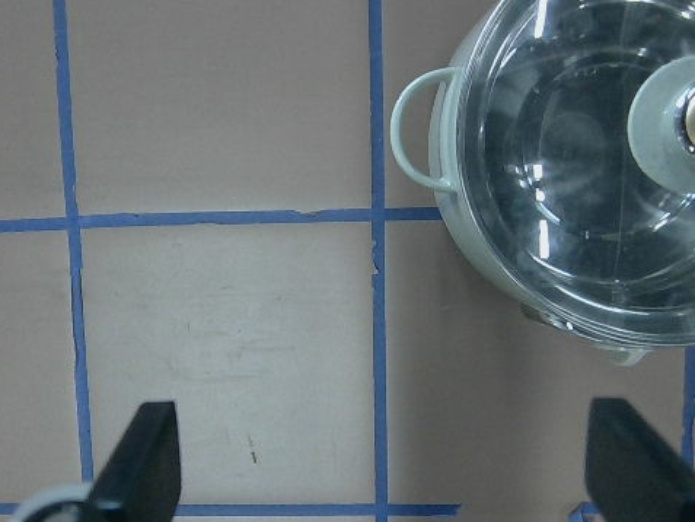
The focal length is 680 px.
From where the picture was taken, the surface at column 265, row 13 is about 50.8 centimeters away.
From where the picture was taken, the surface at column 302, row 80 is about 51.3 centimeters away.
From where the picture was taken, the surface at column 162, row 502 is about 13.0 centimeters away.
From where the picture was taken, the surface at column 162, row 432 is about 13.0 centimeters away.
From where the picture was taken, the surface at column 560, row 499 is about 54.6 centimeters away.
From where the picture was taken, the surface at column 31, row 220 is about 53.0 centimeters away.
